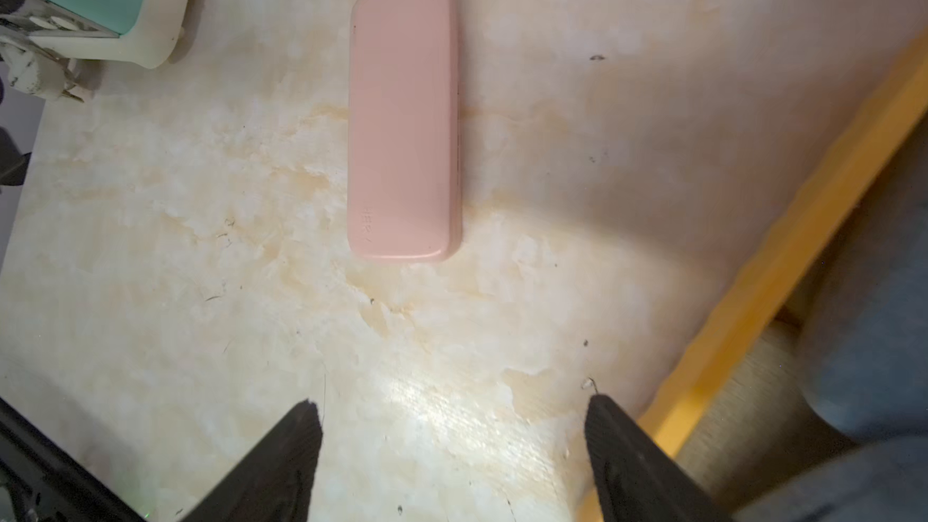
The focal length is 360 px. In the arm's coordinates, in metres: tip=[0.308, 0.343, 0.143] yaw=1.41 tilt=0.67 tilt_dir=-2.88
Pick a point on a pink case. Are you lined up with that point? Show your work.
Pink case: pixel (403, 121)
Going straight down, the gripper lands at: (522, 339)
Gap right in the picture: about -0.063 m
Gap up in the picture: about 0.122 m
Picture right, in the arm's axes = (cos(yaw), sin(yaw)) = (cos(1.41), sin(1.41)) = (0.160, 0.987)
Picture up, in the arm's axes = (-sin(yaw), cos(yaw)) = (-0.987, 0.160)
Move = gap right * picture right + gap up * picture up = -0.063 * (0.160, 0.987) + 0.122 * (-0.987, 0.160) = (-0.130, -0.043) m
Goal = tip + move = (0.308, 0.343) + (-0.130, -0.043) = (0.178, 0.300) m
Length of the move = sqrt((-0.130)^2 + (-0.043)^2) = 0.137 m
Lined up (within 0.02 m)? 0.137 >= 0.02, so no
